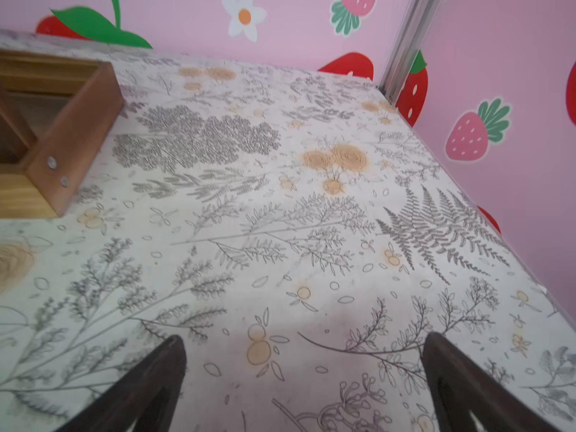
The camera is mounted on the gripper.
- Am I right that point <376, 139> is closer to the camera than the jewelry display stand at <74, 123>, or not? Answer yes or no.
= no
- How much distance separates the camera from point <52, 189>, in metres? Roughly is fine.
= 0.16
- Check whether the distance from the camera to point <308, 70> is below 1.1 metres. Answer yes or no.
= yes
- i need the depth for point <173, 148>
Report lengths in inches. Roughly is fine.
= 9
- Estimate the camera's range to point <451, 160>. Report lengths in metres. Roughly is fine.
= 0.34
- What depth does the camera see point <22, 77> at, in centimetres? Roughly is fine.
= 23
